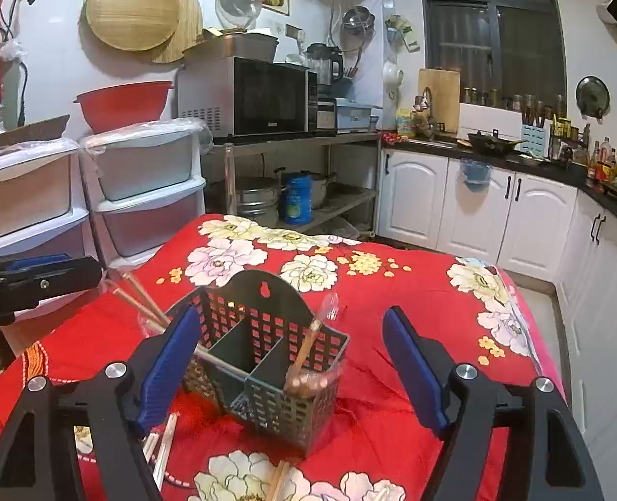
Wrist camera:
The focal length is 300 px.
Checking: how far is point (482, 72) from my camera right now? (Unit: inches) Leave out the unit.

66.8

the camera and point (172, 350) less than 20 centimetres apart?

yep

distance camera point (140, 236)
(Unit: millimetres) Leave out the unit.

724

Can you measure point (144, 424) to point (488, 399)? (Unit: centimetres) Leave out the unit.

9.2

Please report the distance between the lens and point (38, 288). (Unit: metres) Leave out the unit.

0.117

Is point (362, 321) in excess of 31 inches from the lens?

nope

